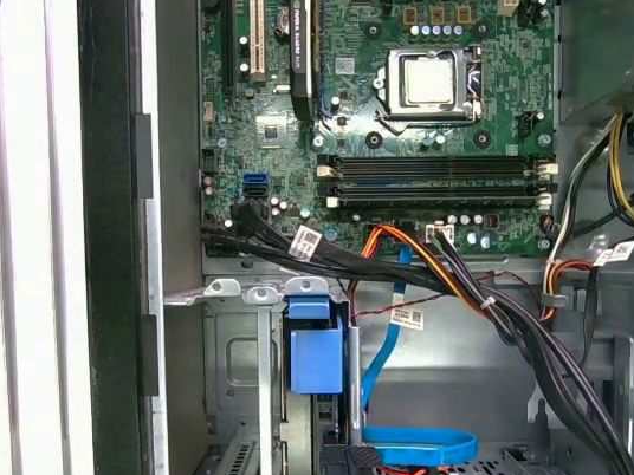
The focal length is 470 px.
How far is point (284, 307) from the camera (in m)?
0.195
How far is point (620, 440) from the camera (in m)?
0.224
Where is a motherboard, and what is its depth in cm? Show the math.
Position in the image: (357, 112)
Edges: (204, 127), (552, 127)
Span in the image = 552 − 204 = 348 px
Actual span ≈ 24.4 cm
Distance = focal length × actual span / span in the image = 470 × 24.4 / 348 = 33.0 cm
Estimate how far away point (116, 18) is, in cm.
17.0
